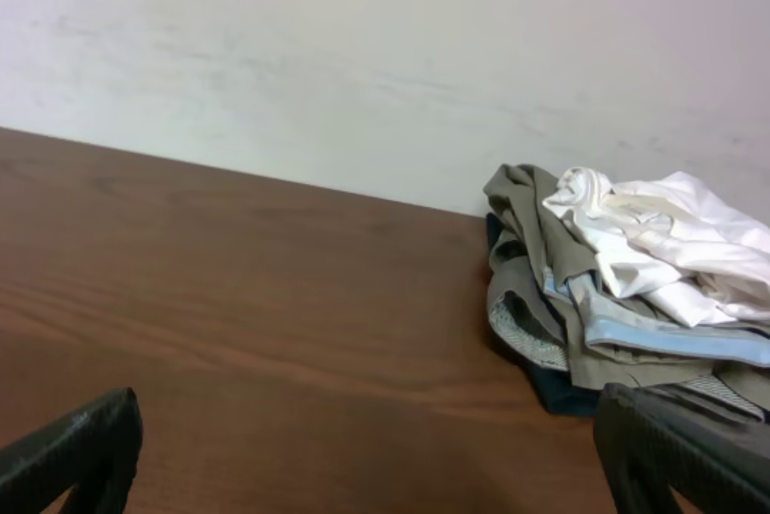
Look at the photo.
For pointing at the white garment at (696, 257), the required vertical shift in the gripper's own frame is down.
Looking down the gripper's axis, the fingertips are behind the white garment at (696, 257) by 0.22m.
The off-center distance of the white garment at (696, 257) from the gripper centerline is 0.23m right.
